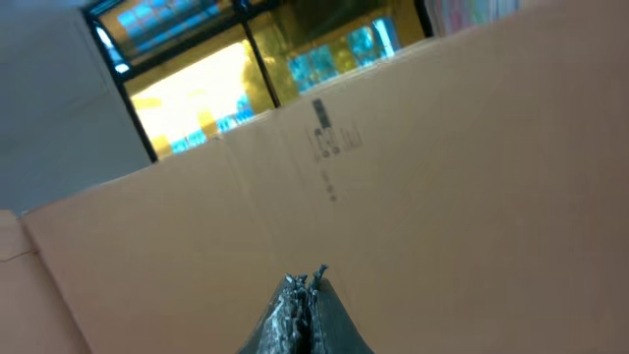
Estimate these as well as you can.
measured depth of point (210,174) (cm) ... 78
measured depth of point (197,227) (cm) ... 82
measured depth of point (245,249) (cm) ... 80
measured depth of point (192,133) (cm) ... 284
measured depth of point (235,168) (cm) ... 76
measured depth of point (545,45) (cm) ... 60
